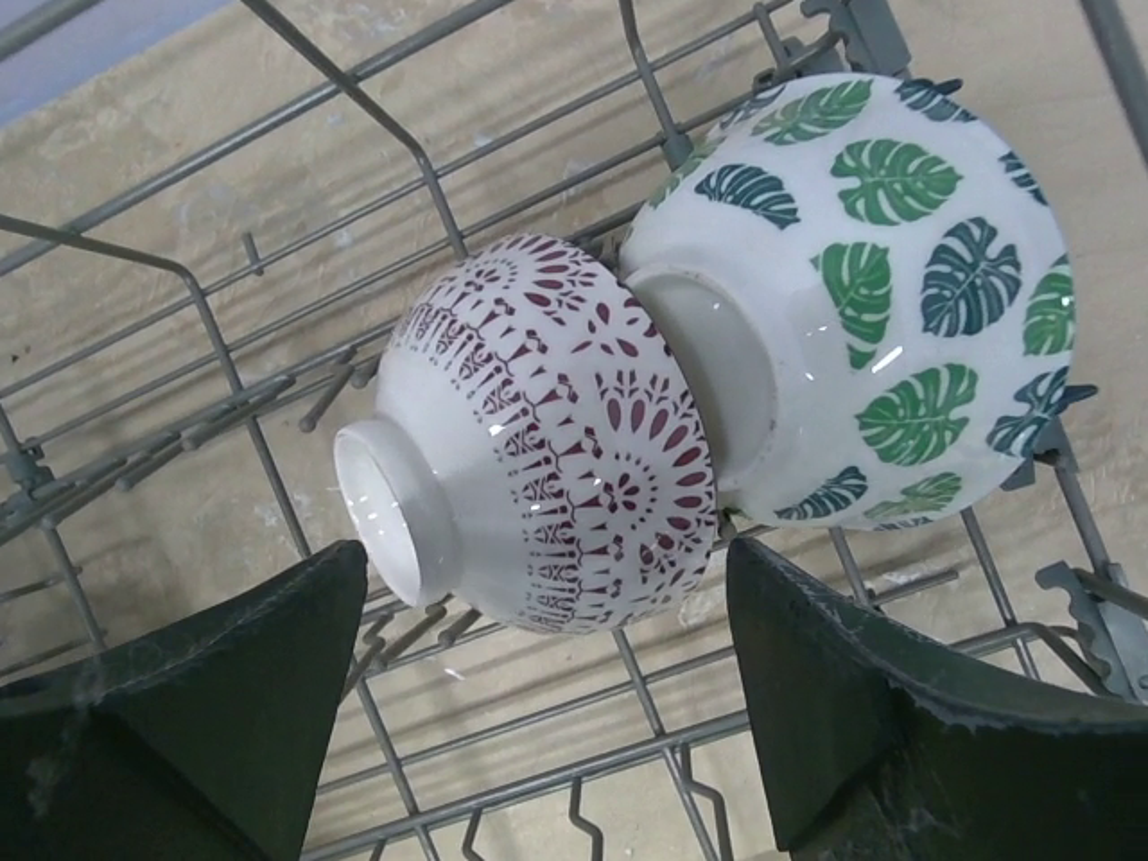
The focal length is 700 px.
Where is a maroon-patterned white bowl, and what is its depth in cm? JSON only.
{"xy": [528, 474], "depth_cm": 14.7}
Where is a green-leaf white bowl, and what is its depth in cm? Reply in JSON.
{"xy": [851, 273], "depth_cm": 13.2}
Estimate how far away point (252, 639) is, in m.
0.097
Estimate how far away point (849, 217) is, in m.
0.133
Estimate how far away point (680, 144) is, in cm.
24.7
